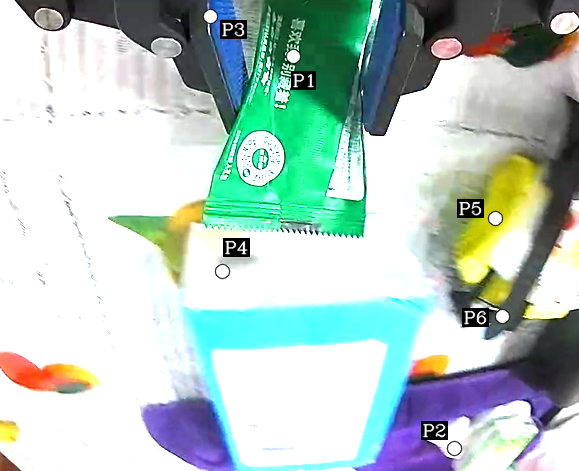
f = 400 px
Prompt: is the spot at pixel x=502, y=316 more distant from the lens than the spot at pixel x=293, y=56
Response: Yes.

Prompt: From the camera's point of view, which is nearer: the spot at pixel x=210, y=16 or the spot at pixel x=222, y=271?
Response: spot at pixel x=210, y=16

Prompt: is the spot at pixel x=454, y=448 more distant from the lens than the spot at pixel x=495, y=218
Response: Yes.

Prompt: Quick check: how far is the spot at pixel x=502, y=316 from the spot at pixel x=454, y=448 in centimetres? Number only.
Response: 20.8

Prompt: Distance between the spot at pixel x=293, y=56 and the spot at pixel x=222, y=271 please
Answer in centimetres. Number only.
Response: 8.0

